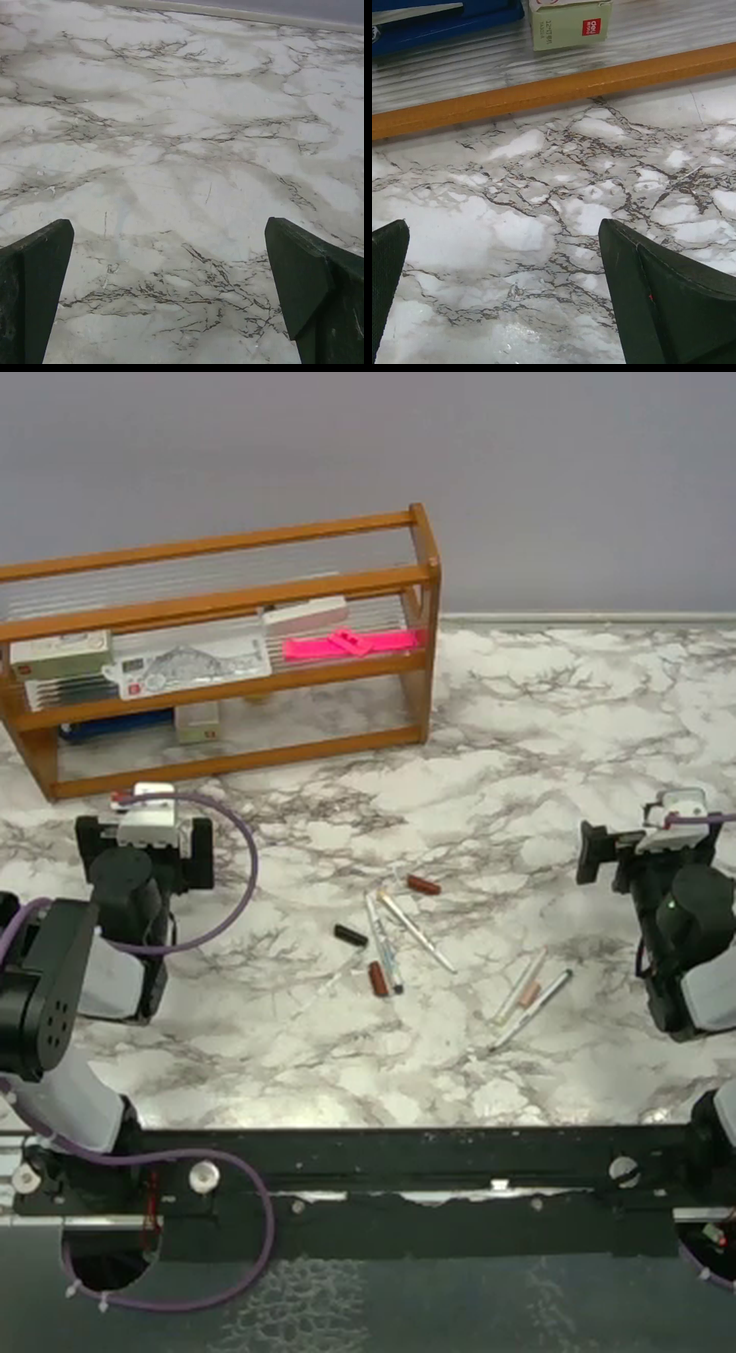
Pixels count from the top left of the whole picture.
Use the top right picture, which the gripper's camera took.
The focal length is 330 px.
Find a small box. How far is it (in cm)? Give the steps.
Position in the image: (570, 22)
Edge pixels: (531, 25), (608, 25)
Size in pixels = 608 − 531 = 77 px
Physical size ≈ 5.4 cm
Distance = focal length × physical size ÷ size in pixels = 330 × 5.4 ÷ 77 = 23.1 cm
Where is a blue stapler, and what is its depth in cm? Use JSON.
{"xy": [429, 22], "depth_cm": 26.9}
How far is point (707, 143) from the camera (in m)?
0.211
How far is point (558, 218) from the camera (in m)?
0.201
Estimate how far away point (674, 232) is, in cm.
18.7
